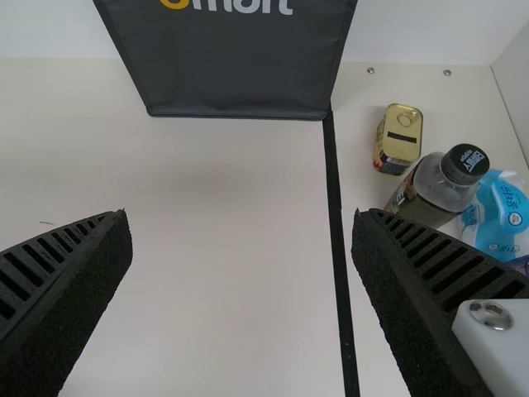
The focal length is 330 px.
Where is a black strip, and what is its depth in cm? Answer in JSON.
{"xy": [350, 367], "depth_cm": 38.9}
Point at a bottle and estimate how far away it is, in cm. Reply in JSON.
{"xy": [436, 192], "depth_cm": 34.5}
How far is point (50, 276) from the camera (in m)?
0.077
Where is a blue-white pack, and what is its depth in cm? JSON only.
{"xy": [494, 222], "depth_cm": 41.3}
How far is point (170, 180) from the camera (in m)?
0.493
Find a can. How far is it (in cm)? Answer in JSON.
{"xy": [399, 131], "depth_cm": 48.0}
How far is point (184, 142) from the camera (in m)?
0.522
